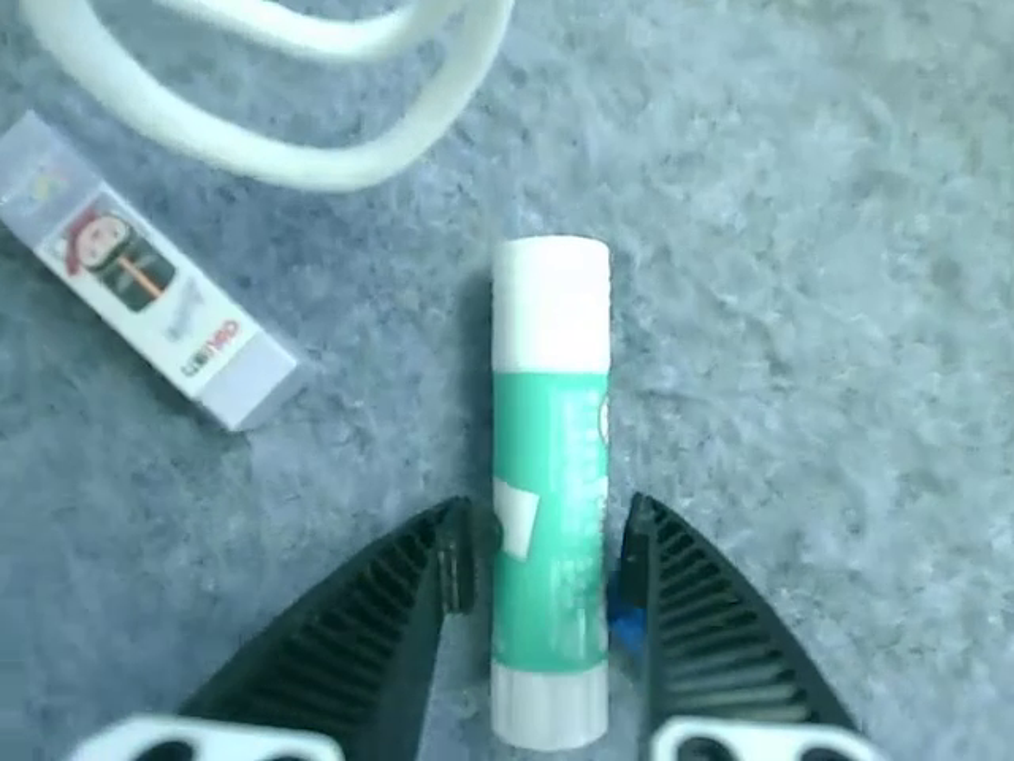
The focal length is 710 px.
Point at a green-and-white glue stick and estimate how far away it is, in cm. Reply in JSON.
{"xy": [548, 474], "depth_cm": 11.5}
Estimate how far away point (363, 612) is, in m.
0.096
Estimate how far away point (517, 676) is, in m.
0.117
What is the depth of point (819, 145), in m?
0.138
